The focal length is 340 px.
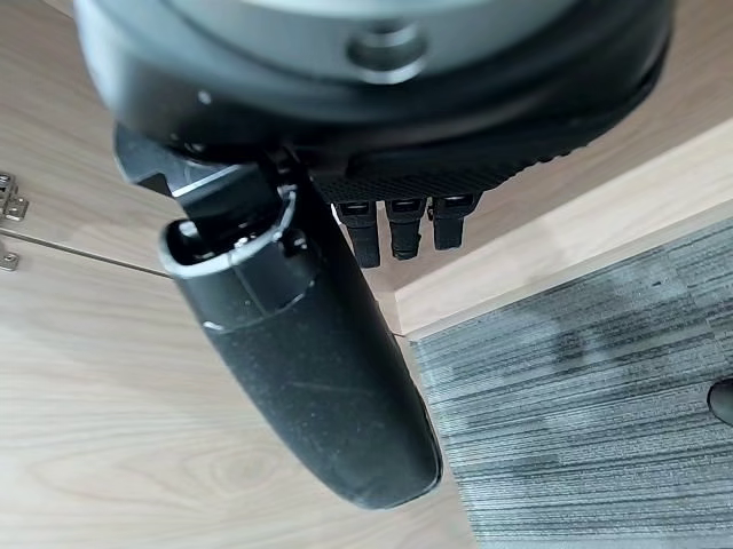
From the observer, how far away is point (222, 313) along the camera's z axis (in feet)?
0.182

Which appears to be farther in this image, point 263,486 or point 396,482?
point 263,486

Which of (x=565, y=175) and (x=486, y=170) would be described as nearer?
(x=486, y=170)

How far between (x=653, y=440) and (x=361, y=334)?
0.621 meters

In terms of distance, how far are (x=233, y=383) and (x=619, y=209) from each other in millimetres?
597

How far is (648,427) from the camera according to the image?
1.616 ft

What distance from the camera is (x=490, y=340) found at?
674 mm

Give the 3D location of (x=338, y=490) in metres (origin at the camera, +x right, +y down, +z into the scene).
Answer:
(-0.005, 0.046, 0.078)

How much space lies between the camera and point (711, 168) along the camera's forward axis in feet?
1.472

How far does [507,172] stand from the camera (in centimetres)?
7.1

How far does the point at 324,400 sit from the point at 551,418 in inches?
25.01

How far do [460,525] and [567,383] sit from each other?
32.0cm

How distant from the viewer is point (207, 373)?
43.1 centimetres

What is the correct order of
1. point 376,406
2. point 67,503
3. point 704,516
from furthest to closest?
point 704,516
point 67,503
point 376,406

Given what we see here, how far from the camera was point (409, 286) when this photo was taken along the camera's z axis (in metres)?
0.751

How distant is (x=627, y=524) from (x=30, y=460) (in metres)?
0.710

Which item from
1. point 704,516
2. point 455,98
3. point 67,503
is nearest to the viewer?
point 455,98

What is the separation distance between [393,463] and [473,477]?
2.205 ft

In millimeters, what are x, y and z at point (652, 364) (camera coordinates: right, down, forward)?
(420, 114, 506)

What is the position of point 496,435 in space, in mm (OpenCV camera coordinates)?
(240, 269, 629)

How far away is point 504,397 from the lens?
63.5 cm

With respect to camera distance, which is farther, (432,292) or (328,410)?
(432,292)

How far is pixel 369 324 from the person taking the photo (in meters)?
0.066
